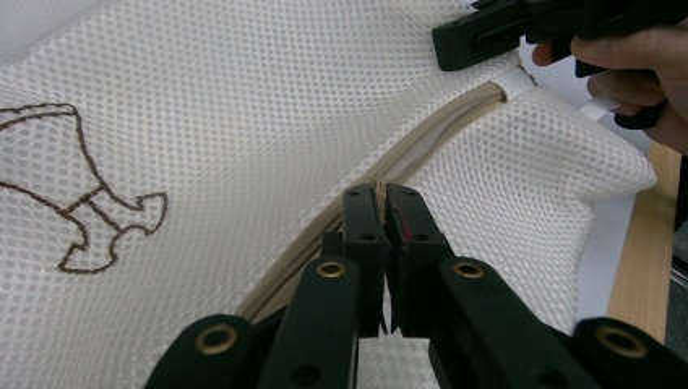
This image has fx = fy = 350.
What distance is the zipper at (438, 135) from the camera at, in cm? Format: JSON
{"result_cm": 16.0}
Is the distance from the camera to the point at (271, 115) greater than the distance to the point at (258, 336)? Format: JSON
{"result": true}
How much depth separates the point at (31, 305) from the point at (223, 33), in cm? Format: JSON
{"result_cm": 5.2}
